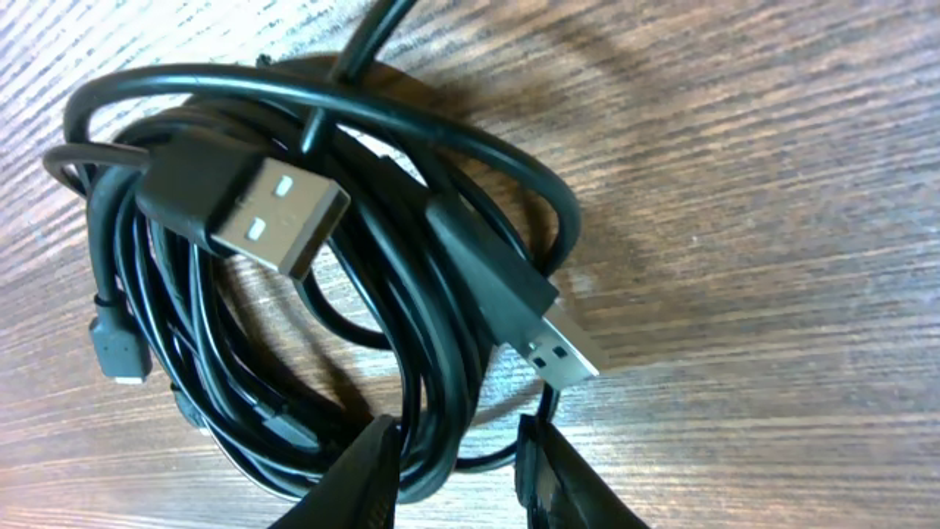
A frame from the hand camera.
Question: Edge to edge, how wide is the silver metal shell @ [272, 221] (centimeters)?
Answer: 1.3

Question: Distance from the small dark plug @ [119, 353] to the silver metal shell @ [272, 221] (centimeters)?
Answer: 9.9

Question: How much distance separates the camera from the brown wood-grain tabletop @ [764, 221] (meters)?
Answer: 0.076

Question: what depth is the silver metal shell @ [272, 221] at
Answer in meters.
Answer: 0.065

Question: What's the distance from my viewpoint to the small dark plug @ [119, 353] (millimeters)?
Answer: 130

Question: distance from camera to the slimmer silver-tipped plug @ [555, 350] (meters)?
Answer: 0.078

